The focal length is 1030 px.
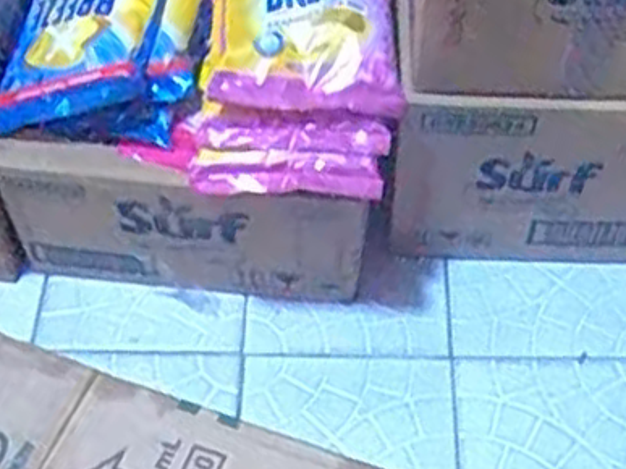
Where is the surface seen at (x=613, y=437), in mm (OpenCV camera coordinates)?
(280, 189, 949)

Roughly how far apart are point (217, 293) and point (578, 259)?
0.36 m

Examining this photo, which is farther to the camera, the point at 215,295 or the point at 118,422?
the point at 215,295

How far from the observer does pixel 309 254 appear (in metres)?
0.96

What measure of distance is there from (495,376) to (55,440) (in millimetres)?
602

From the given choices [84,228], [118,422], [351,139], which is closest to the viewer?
[118,422]

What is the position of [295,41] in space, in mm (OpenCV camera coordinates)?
(-15, -163, 871)

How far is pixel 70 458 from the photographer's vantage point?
1.490 feet

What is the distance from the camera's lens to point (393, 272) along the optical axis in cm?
105.9

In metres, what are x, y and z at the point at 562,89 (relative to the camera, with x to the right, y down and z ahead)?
(0.212, -0.123, 0.868)

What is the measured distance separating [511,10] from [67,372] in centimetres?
47.8

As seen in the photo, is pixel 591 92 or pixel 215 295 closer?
pixel 591 92

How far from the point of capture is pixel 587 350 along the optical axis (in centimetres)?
99.3

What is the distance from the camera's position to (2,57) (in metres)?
0.93

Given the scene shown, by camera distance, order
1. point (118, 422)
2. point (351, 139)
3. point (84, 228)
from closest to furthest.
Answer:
point (118, 422), point (351, 139), point (84, 228)

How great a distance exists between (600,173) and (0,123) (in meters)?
0.54

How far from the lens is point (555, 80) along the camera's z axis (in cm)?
85.8

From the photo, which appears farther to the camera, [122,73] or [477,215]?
[477,215]

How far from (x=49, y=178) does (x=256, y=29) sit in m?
0.23

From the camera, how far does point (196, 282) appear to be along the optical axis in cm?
101.4

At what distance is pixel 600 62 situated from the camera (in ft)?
2.73

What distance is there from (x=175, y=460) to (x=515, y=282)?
2.144 ft

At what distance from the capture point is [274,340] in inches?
40.04
